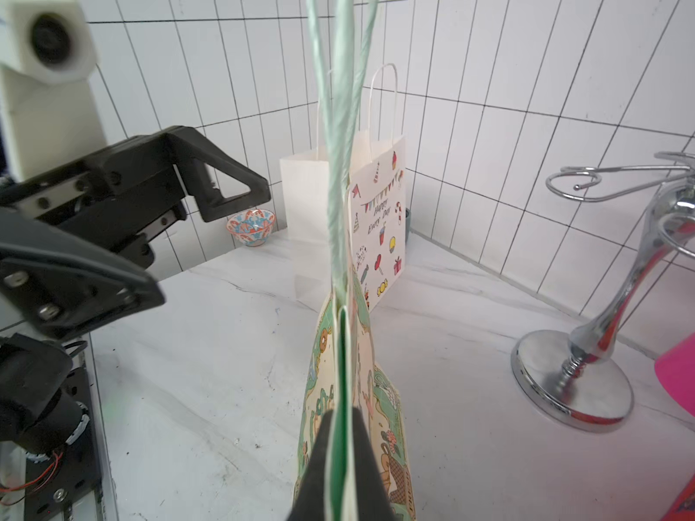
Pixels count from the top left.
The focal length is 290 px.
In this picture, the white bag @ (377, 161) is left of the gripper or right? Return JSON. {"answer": "right"}
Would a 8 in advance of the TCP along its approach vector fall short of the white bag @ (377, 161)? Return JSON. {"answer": true}
